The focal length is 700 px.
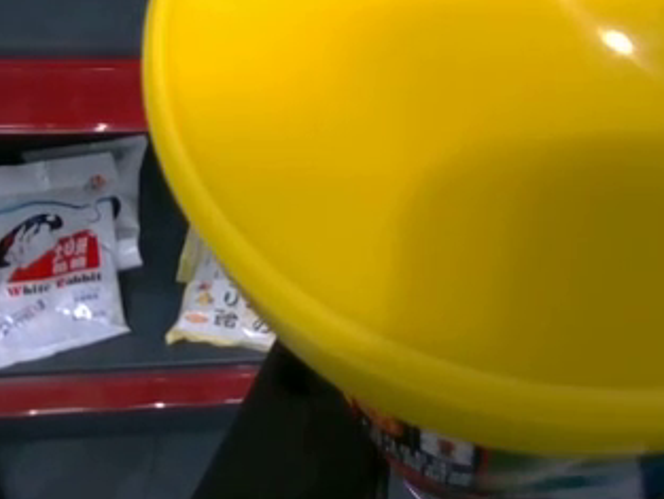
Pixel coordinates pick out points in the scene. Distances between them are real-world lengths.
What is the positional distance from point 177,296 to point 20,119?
0.40m

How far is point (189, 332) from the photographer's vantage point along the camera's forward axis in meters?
0.75

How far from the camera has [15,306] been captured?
772 mm

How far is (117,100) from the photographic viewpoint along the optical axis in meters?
0.40

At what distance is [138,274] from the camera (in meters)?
0.81

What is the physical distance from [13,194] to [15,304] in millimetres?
122

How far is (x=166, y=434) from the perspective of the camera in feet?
3.72

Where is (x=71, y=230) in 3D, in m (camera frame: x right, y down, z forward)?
(-0.267, -0.020, 0.790)

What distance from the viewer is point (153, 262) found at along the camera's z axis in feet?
2.66

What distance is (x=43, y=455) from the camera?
45.07 inches

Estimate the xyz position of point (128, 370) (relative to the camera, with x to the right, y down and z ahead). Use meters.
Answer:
(-0.199, 0.122, 0.756)

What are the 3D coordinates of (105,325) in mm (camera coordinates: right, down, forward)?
(-225, 78, 767)

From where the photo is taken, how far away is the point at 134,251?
0.80m

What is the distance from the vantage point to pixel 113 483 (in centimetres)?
111.2
